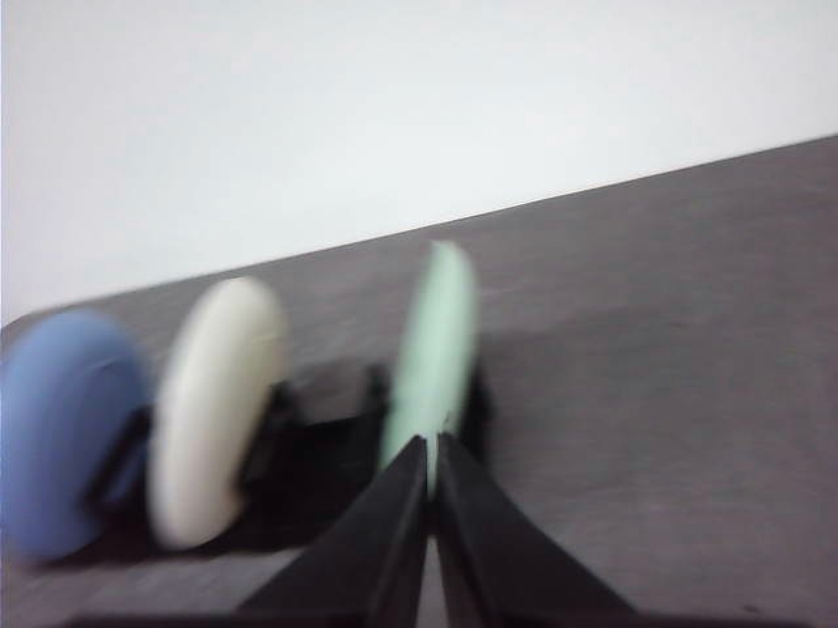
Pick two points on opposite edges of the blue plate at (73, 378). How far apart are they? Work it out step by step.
Real size ~ 18.1 cm
Edges: (75, 310), (75, 550)
Apparent size = 550 - 310 = 240 px
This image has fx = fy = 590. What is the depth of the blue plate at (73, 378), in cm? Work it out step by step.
Depth = focal length * real size / apparent size = 590 * 18.1 / 240 = 44.5 cm
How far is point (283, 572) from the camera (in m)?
0.074
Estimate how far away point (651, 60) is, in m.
0.651
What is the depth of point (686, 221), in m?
0.627
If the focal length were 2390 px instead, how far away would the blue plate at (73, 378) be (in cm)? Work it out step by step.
Depth = focal length * real size / apparent size = 2390 * 18.1 / 240 = 180.2 cm
